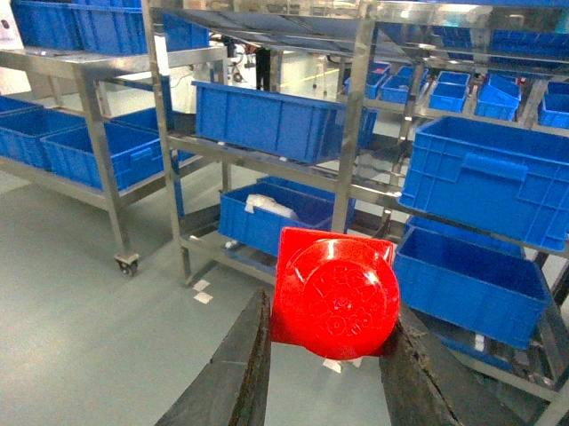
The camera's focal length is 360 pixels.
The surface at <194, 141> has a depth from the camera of 116.4 cm.
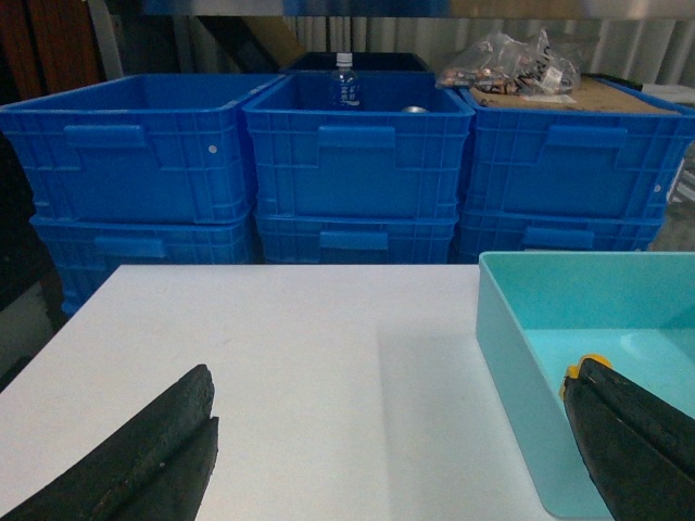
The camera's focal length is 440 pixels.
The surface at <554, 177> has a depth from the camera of 65.0 cm.
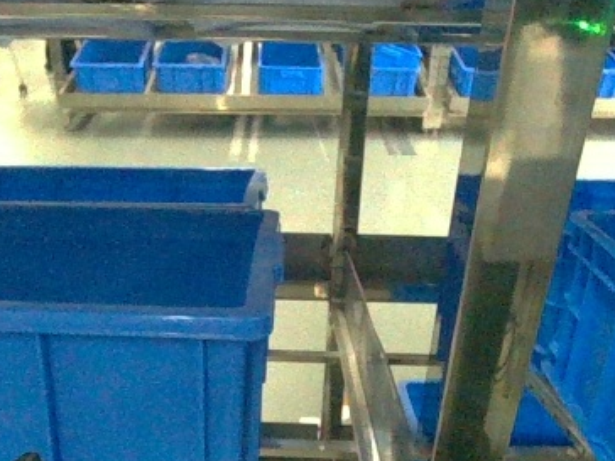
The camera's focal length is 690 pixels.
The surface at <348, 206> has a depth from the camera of 108.6 cm.
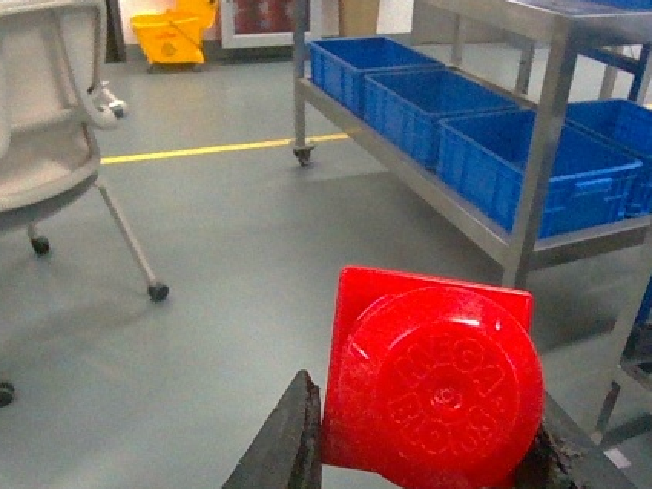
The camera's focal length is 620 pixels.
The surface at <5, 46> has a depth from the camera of 120.9 cm.
